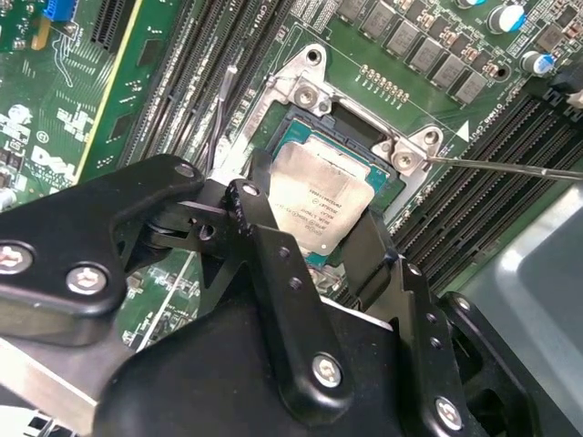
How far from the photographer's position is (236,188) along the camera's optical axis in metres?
0.11

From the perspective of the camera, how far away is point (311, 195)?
5.79 inches

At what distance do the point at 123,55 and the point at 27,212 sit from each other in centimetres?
6.2

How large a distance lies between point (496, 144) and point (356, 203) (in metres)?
0.06

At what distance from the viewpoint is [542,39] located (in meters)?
0.12

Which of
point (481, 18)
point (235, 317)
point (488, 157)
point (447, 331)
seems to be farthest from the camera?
point (488, 157)

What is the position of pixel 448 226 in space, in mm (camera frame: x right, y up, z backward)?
(71, -5, -160)

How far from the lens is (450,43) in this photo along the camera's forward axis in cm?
12.8

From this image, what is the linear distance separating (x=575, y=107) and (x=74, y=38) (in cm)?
18.7

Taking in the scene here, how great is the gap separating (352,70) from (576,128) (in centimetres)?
8.8

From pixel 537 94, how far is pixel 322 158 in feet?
0.27

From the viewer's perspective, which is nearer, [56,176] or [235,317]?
[235,317]

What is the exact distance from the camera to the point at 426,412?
0.07 metres

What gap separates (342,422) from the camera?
6.3cm

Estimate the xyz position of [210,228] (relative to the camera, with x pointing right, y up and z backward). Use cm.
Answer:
(-2.4, -0.4, -11.0)

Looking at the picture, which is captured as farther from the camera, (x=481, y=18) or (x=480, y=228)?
(x=480, y=228)

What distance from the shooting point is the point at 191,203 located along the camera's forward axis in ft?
0.34

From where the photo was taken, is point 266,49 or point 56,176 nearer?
point 266,49

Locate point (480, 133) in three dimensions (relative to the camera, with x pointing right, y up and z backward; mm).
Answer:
(76, 33, -143)

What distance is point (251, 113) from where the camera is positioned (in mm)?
144

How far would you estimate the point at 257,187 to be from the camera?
120 millimetres

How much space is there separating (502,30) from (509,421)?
11.9 centimetres

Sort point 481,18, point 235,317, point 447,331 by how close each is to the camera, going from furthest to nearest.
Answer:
point 481,18, point 447,331, point 235,317
